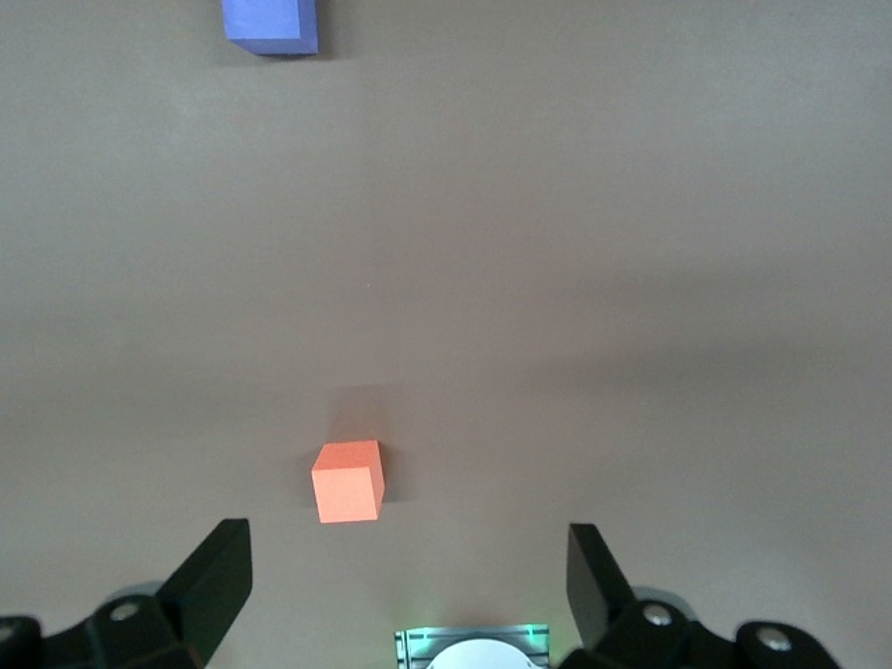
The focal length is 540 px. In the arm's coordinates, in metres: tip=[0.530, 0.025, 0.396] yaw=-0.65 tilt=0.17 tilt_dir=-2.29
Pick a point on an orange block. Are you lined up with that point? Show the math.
Orange block: pixel (349, 477)
Going straight down, the gripper lands at: (438, 286)
Error right in the picture ≈ -0.093 m
Error up in the picture ≈ -0.185 m
Picture right, in the arm's axes = (cos(yaw), sin(yaw)) = (cos(-0.65), sin(-0.65)) = (0.796, -0.605)
Picture up, in the arm's axes = (-sin(yaw), cos(yaw)) = (0.605, 0.796)
Move = error right × picture right + error up × picture up = -0.093 × (0.796, -0.605) + (-0.185) × (0.605, 0.796) = (-0.186, -0.091) m
New position = tip + move = (0.530, 0.025) + (-0.186, -0.091) = (0.344, -0.066) m
Distance to move = √((-0.186)² + (-0.091)²) = 0.207 m
Lined up (within 0.02 m)? 0.207 ≥ 0.02, so no
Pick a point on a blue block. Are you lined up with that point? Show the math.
Blue block: pixel (265, 27)
Going straight down, the gripper lands at: (438, 286)
Error right in the picture ≈ -0.132 m
Error up in the picture ≈ 0.223 m
Picture right, in the arm's axes = (cos(yaw), sin(yaw)) = (cos(-0.65), sin(-0.65)) = (0.796, -0.605)
Picture up, in the arm's axes = (-sin(yaw), cos(yaw)) = (0.605, 0.796)
Move = error right × picture right + error up × picture up = -0.132 × (0.796, -0.605) + 0.223 × (0.605, 0.796) = (0.030, 0.257) m
New position = tip + move = (0.530, 0.025) + (0.030, 0.257) = (0.560, 0.282) m
Distance to move = √(0.030² + 0.257²) = 0.259 m
Lined up (within 0.02 m)? 0.259 ≥ 0.02, so no
